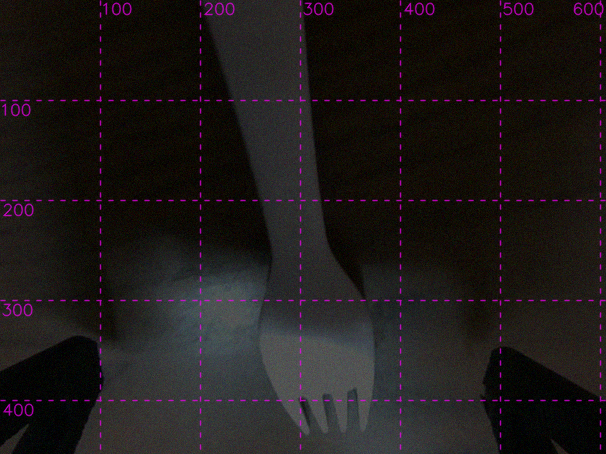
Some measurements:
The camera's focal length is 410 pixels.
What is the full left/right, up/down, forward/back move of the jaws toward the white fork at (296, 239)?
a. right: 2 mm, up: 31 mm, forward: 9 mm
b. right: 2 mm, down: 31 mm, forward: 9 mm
a.
